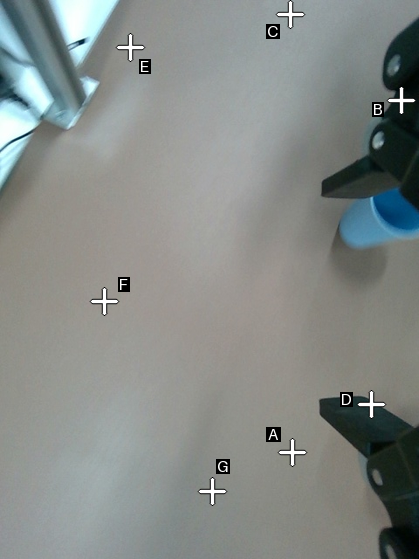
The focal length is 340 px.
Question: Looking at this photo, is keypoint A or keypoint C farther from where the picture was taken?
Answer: Keypoint C

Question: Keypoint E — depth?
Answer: ~48.2 cm

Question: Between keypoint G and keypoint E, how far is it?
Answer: ~60.8 cm

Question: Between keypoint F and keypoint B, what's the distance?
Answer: ~39.3 cm

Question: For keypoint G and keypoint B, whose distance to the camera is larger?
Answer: Keypoint G

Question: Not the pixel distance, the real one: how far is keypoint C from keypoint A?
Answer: ~63.1 cm

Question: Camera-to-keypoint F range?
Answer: ~43.2 cm

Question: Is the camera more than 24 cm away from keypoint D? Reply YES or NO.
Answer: NO

